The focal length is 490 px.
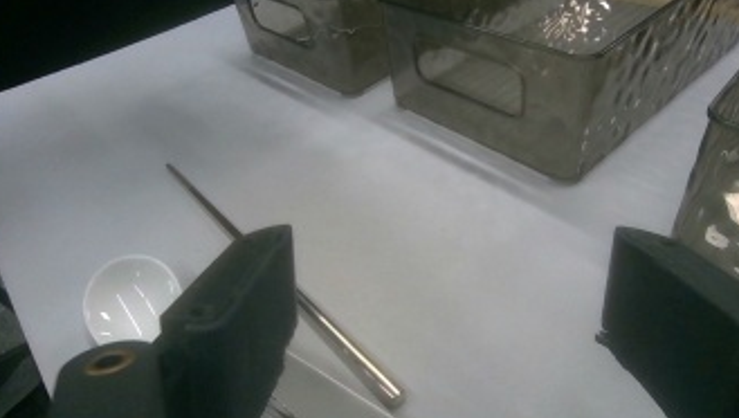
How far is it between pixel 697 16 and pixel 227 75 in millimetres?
353

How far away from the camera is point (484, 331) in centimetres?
21.0

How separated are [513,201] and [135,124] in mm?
299

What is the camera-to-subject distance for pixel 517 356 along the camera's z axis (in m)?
0.198

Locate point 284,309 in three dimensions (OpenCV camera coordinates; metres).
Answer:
(-0.016, 0.019, 0.095)

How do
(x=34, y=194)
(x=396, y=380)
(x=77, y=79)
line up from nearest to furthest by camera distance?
(x=396, y=380) → (x=34, y=194) → (x=77, y=79)

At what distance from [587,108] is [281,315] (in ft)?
0.652

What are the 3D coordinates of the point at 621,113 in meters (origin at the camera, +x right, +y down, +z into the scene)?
(0.139, -0.053, 0.261)

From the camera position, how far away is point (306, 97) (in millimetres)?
388

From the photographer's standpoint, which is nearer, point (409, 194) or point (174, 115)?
point (409, 194)

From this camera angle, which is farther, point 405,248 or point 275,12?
point 275,12

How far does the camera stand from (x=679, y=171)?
0.260 metres

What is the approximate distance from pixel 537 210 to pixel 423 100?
4.49 inches

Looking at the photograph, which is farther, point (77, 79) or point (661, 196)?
point (77, 79)

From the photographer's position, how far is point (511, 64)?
247 millimetres

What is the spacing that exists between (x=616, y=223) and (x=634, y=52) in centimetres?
8.6

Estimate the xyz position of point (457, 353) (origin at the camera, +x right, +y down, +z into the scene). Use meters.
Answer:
(0.037, 0.062, 0.204)

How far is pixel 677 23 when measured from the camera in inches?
10.06

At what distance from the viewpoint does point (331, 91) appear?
38.8 cm

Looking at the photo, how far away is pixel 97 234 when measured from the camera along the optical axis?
0.304 m

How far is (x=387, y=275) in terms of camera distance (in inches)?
9.55

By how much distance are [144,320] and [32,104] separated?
0.323m

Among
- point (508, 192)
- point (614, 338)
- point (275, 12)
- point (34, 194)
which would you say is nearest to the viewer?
point (614, 338)
